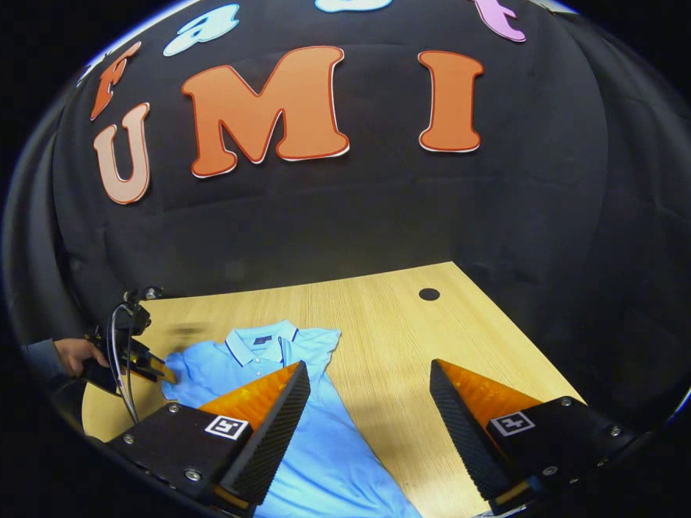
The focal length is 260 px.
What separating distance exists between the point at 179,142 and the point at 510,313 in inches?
43.32

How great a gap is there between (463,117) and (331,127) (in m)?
0.301

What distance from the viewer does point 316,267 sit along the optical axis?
25.97 inches

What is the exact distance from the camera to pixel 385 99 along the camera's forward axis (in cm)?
41.2

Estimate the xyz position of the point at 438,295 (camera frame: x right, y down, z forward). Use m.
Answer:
(0.227, 0.102, 0.578)

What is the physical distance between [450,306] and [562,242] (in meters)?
0.422

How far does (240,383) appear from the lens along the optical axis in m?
0.378

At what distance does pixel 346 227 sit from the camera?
1.960ft

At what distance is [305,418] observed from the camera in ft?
1.012

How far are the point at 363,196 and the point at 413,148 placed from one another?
170 millimetres

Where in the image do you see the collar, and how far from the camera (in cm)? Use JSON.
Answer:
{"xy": [261, 337], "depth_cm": 49.6}

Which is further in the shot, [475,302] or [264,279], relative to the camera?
[264,279]

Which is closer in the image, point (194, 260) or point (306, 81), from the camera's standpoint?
point (306, 81)

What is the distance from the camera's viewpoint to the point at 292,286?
687 millimetres

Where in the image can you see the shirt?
[323, 446]

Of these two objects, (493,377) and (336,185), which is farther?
(336,185)

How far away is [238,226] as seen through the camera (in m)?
0.561

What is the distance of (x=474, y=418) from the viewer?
7.2 cm

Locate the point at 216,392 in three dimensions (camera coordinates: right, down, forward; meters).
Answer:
(-0.239, 0.272, 0.349)
